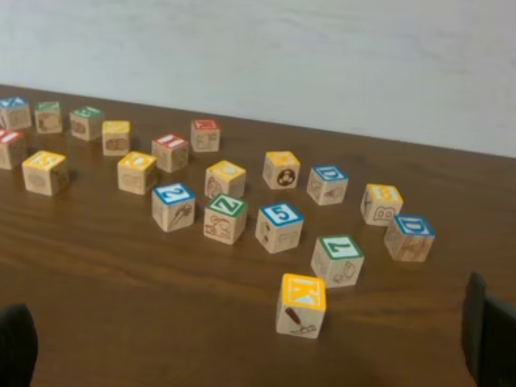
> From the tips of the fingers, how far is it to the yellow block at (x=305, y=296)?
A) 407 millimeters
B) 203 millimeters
B)
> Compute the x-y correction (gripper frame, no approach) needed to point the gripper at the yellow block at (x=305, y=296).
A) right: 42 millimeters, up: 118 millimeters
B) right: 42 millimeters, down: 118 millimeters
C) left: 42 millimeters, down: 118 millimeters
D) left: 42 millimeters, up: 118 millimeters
B)
